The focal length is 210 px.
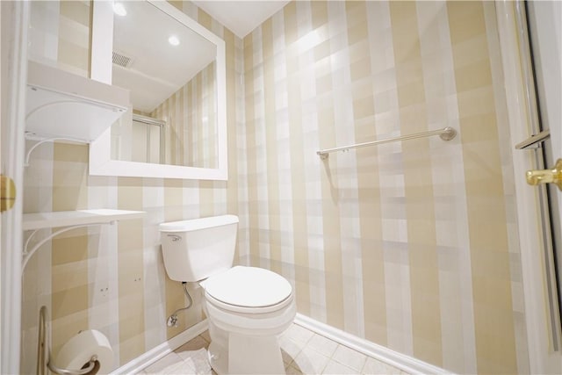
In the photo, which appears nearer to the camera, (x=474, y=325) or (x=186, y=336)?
(x=474, y=325)

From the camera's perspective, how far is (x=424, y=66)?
0.96 m

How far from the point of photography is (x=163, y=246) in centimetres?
110

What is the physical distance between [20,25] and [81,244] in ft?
2.65

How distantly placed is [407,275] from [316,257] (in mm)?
482

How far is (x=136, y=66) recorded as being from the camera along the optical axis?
1.15m

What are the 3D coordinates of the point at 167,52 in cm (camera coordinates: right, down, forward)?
(-71, -85, 131)

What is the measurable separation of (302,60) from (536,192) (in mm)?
1282

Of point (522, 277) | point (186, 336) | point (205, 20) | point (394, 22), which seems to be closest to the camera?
point (522, 277)

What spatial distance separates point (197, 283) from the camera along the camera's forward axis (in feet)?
3.88

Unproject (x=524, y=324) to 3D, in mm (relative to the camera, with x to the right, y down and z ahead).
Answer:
(908, 511, 779)

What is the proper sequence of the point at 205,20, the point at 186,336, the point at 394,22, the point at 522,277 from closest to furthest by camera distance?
the point at 522,277
the point at 394,22
the point at 186,336
the point at 205,20

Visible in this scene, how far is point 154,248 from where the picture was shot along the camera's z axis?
1.13 m

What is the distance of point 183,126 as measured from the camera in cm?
133

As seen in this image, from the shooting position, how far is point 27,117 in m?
0.63

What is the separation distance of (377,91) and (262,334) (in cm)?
123

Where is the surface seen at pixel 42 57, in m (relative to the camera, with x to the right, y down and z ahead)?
(-0.97, -0.53, 0.85)

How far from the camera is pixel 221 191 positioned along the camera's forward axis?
1.49m

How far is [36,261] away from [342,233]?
1337 millimetres

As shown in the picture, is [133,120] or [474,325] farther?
[133,120]

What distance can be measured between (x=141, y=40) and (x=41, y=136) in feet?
2.45

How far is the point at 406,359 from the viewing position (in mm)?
996
